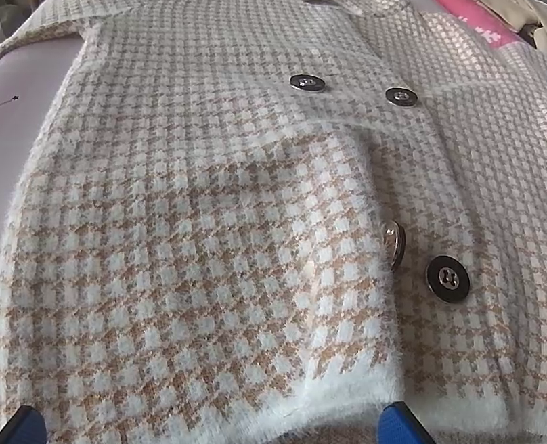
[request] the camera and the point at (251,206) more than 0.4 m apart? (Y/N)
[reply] N.
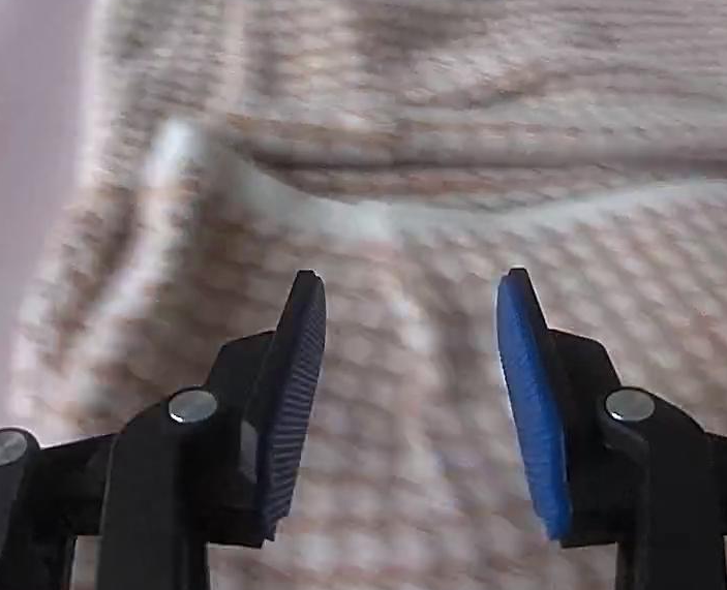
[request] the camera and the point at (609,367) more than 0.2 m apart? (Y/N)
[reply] N.
